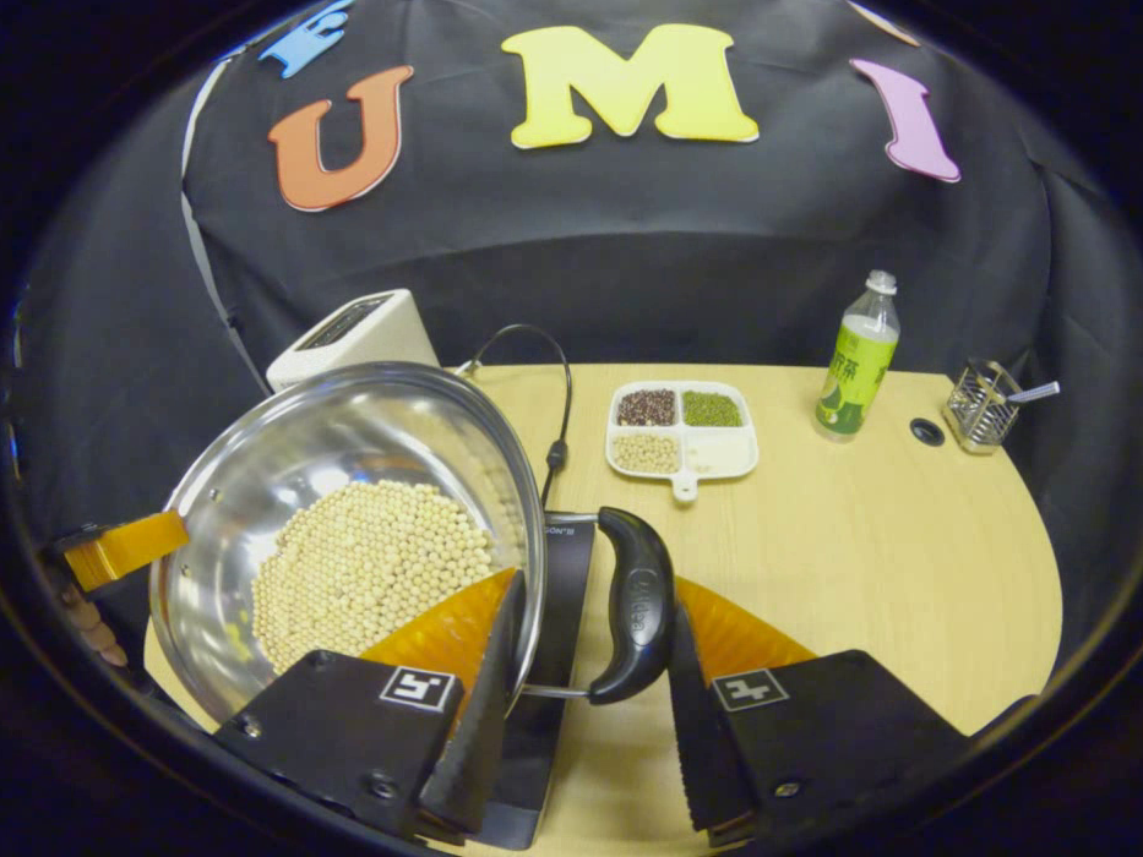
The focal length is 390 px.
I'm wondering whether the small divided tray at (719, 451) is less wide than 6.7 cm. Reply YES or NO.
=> NO
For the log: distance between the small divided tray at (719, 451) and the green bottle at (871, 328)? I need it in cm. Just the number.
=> 22
